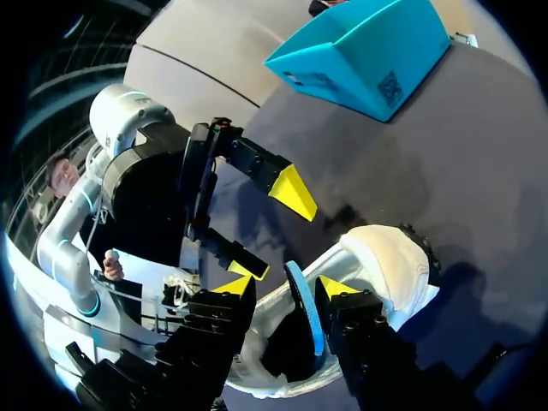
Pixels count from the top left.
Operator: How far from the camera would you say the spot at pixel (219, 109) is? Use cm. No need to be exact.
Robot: 128 centimeters.
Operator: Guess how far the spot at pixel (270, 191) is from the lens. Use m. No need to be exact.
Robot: 0.12 meters.
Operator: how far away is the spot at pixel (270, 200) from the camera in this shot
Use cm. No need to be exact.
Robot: 37 centimeters.
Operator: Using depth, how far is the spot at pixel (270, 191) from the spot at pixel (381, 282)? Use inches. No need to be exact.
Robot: 3 inches.
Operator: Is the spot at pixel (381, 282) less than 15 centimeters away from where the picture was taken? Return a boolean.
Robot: True
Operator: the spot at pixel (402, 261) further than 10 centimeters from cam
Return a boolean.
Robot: False
